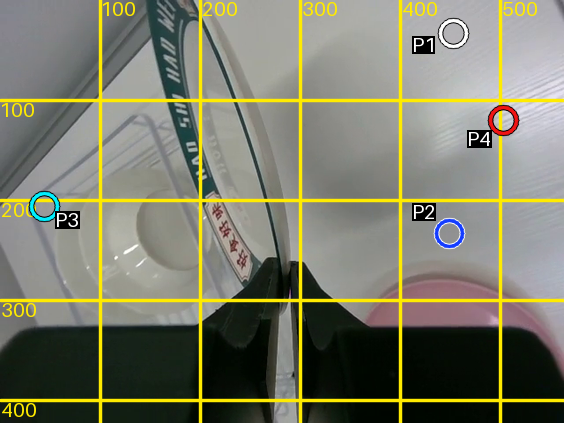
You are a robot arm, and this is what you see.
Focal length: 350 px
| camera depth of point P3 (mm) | 714 |
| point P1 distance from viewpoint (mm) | 317 |
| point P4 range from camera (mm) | 313 |
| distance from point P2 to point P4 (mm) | 117 |
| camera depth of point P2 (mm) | 355 |
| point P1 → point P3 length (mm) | 785 |
